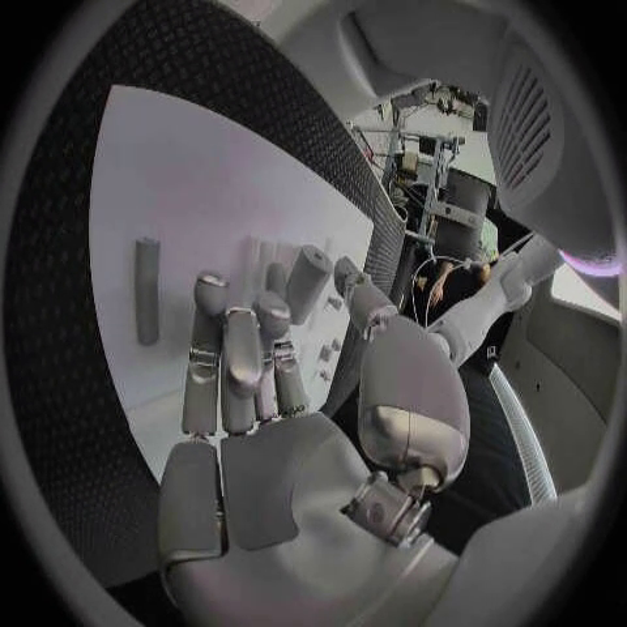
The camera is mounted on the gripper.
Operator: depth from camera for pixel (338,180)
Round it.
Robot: Depth: 8 in.
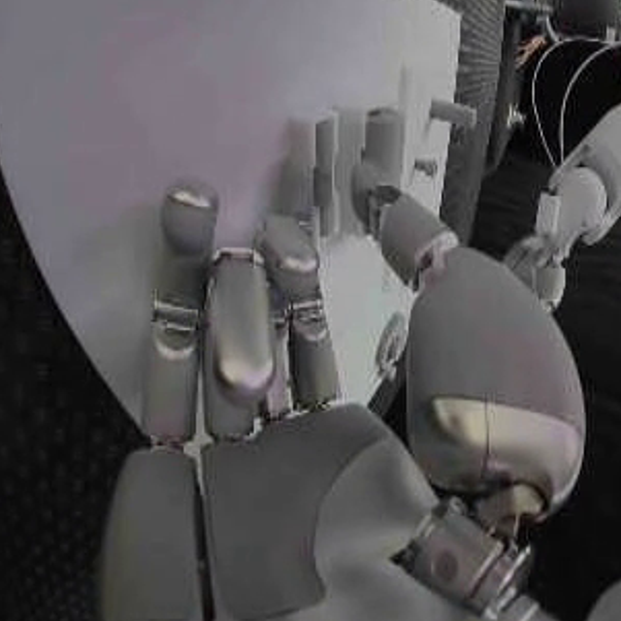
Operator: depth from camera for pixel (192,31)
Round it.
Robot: Depth: 3 in.
